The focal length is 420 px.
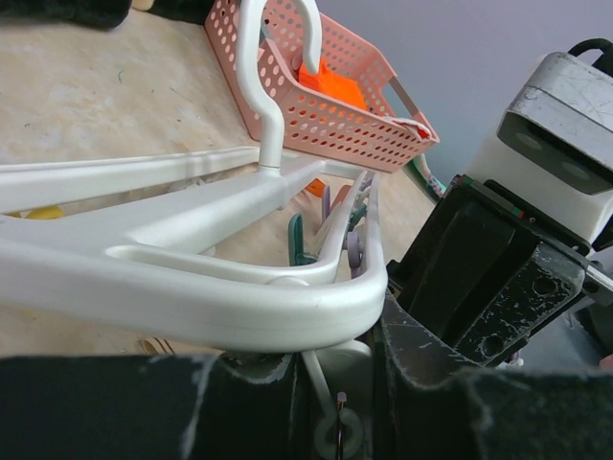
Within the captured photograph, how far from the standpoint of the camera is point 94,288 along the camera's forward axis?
0.267ft

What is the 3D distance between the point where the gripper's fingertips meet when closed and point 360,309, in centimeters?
6.2

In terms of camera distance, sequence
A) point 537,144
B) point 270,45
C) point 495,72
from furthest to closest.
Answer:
point 495,72 > point 270,45 > point 537,144

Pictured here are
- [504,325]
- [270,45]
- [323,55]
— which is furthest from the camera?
[323,55]

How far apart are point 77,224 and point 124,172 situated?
3.95 inches

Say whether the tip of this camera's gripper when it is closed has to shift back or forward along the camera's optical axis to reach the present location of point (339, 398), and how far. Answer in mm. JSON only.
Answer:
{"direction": "back", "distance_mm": 52}

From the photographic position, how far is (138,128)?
1.135 ft

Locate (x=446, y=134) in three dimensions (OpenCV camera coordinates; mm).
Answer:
(260, -176, 744)

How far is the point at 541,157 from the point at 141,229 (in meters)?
0.138

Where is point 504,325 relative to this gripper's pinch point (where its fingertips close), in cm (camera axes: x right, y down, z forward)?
(6.6, 1.9, 1.1)

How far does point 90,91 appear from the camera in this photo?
13.26 inches

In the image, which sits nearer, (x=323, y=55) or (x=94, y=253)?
(x=94, y=253)

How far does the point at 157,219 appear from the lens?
0.122 m

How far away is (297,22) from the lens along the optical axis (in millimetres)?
563

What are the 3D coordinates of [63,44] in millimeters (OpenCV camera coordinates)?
(-195, -150, 349)

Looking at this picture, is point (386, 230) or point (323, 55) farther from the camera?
point (323, 55)

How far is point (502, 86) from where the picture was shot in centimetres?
67.3

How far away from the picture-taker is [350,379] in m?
0.095

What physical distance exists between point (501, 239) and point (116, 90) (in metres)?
0.331

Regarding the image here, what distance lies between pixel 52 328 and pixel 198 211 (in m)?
0.136

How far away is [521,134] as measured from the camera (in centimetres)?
13.8

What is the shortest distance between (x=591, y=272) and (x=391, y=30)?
0.671m

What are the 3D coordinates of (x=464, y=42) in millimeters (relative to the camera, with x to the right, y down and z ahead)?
(266, -316, 673)

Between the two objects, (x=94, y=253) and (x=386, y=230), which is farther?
(x=386, y=230)

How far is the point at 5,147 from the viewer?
0.266m

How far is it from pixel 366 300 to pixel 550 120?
0.275 ft

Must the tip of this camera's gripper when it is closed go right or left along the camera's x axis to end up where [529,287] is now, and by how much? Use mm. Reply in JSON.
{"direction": "right", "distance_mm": 72}
